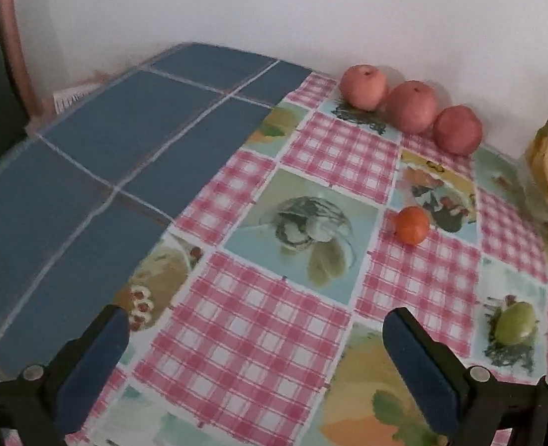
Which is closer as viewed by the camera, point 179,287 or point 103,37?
point 179,287

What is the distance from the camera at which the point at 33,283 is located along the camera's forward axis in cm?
20.5

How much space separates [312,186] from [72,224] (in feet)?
0.800

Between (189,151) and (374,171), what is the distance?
0.209m

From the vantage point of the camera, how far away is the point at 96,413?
0.516ft

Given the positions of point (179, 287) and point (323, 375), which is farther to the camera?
point (179, 287)

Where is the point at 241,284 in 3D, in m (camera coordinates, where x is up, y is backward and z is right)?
(-0.049, -0.237, -0.025)

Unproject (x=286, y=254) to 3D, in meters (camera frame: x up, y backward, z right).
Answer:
(-0.026, -0.259, 0.010)

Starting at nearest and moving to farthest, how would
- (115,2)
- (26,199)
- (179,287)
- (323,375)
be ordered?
(323,375), (179,287), (26,199), (115,2)

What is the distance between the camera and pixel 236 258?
25.1 cm

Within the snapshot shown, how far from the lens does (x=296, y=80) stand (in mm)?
456

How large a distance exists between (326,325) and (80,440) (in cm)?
20.6

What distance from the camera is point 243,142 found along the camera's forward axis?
34.4 centimetres

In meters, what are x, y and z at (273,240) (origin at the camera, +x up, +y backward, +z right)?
(-0.015, -0.266, 0.000)

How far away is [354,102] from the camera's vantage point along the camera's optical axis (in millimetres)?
410

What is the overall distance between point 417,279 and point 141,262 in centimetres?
24.4

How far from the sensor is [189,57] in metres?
0.484

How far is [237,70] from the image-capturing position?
18.14 inches

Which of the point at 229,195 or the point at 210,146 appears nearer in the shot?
the point at 229,195

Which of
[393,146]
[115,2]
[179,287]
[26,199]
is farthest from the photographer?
[115,2]

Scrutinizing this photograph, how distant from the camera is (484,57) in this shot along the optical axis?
341 mm

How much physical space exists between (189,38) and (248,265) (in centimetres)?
53.5

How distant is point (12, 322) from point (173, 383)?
0.156 m
